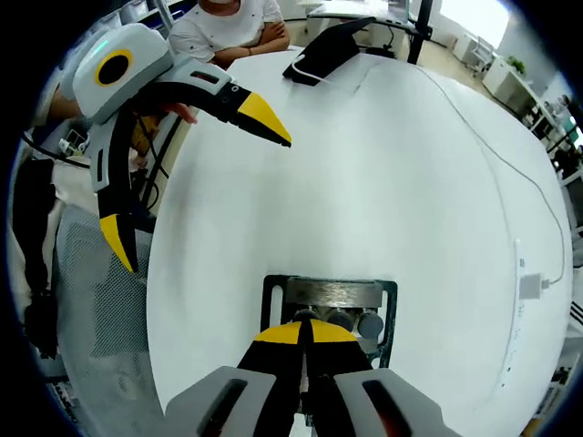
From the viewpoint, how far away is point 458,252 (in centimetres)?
18.2

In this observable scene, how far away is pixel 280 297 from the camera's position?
0.612 ft

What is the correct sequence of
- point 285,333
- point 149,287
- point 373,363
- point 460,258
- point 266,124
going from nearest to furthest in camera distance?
point 285,333
point 266,124
point 373,363
point 460,258
point 149,287

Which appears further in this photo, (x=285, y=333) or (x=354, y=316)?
(x=354, y=316)

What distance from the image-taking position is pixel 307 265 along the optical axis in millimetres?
195

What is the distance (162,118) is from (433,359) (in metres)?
2.07

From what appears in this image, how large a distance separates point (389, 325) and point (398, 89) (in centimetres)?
38.6

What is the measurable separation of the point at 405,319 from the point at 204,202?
10.85 inches

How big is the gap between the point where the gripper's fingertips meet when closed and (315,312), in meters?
0.01

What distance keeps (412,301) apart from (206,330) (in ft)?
0.77

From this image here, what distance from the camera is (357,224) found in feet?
0.66

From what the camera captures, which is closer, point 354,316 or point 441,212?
point 354,316

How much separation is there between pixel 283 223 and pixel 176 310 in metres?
0.18

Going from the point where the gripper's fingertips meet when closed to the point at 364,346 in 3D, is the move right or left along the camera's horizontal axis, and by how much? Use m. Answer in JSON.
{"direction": "right", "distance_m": 0.046}

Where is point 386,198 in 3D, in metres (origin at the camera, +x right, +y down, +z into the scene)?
(0.098, -0.039, 0.206)

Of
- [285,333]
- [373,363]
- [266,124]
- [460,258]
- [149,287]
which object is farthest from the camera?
[149,287]

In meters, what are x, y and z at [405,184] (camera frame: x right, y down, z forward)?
(0.128, -0.058, 0.209)

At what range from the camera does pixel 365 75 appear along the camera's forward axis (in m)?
0.27

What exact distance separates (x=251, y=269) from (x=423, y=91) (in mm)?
446

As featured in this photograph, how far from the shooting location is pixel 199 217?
0.22 metres

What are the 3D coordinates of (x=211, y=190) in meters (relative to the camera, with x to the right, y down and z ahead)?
(-0.117, -0.053, 0.227)

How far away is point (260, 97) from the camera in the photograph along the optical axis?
11.2cm

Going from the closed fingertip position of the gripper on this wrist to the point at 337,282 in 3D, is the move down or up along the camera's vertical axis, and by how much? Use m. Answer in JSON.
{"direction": "up", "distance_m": 0.021}

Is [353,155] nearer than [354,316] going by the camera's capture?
No

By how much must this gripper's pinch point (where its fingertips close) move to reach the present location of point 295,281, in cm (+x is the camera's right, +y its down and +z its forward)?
(-0.9, -2.2, 2.4)

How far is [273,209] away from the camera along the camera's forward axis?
213 mm

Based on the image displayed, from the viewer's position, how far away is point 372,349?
12.8 centimetres
